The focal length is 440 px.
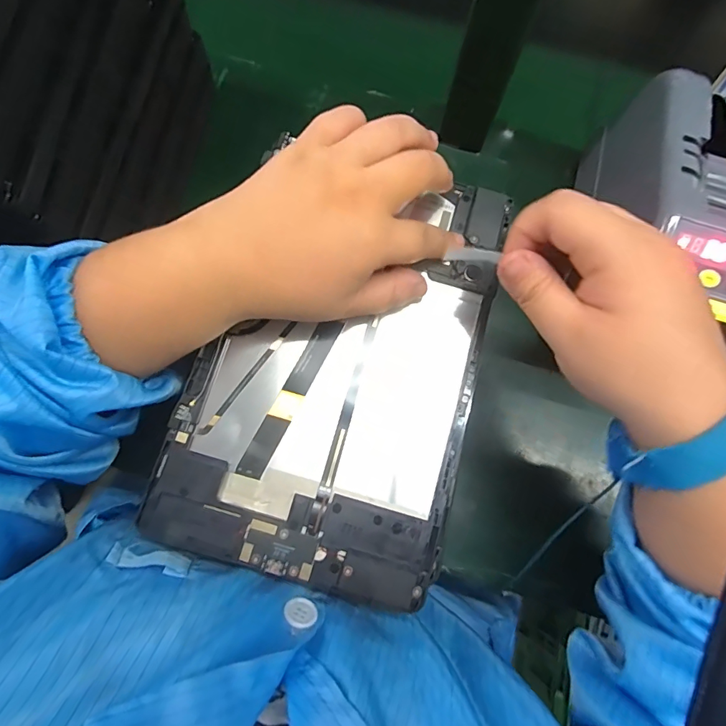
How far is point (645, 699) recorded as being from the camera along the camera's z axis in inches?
7.90

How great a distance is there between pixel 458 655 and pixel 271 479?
0.535 feet

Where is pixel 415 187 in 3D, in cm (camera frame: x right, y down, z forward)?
(2.5, -8.4, 21.0)

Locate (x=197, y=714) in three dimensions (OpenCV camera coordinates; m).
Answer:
(-0.064, 0.136, 0.169)

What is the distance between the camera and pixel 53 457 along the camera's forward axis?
8.99 inches

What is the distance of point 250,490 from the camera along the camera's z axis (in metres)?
0.224

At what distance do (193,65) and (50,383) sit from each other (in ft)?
1.006

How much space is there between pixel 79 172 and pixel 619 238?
0.948ft

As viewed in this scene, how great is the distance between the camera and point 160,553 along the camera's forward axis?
240 mm

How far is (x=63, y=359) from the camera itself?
0.607 ft

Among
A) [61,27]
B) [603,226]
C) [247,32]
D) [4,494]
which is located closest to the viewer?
[603,226]

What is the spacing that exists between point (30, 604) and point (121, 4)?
0.348 metres

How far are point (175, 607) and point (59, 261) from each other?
6.67 inches

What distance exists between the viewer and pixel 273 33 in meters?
0.639

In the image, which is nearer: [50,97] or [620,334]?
[620,334]

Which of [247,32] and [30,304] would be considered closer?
[30,304]

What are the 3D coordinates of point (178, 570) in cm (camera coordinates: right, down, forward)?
(-9.8, 11.0, 23.2)

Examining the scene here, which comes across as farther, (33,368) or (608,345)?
(33,368)

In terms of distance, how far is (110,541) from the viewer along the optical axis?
237mm

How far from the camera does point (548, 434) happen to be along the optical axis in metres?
0.336

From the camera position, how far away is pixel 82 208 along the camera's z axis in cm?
26.3

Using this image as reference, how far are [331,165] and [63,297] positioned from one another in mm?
134

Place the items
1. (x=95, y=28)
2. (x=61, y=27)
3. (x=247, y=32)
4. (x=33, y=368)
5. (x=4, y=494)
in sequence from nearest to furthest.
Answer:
(x=33, y=368), (x=4, y=494), (x=61, y=27), (x=95, y=28), (x=247, y=32)
